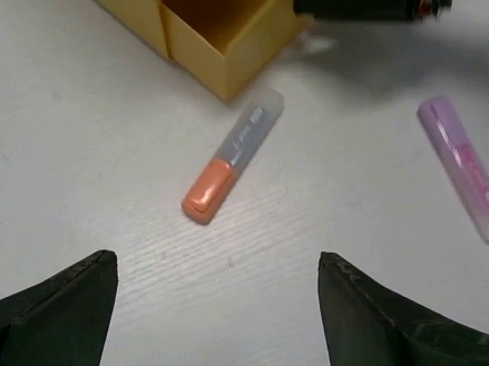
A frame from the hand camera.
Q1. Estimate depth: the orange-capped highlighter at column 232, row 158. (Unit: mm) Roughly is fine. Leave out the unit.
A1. 322

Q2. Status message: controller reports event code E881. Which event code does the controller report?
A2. The controller reports event code E881.

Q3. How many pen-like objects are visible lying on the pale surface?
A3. Two pen-like objects.

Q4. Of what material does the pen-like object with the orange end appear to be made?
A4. It appears to be made of plastic.

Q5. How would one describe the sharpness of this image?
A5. The image is rather soft and somewhat blurry, with little fine detail.

